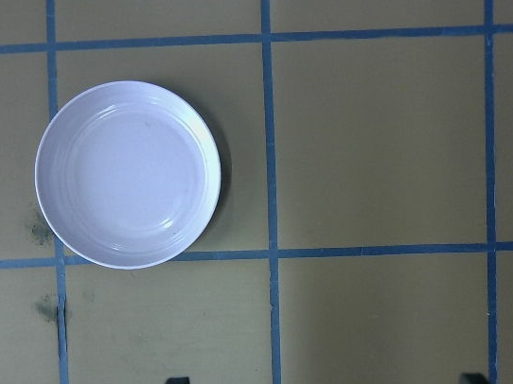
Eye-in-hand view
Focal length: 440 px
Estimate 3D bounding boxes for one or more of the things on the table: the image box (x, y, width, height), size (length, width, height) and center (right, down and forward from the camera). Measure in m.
white plate: [35, 81, 186, 188], [0.193, 0.191, 0.023], [-0.135, -0.017, 0.490] m

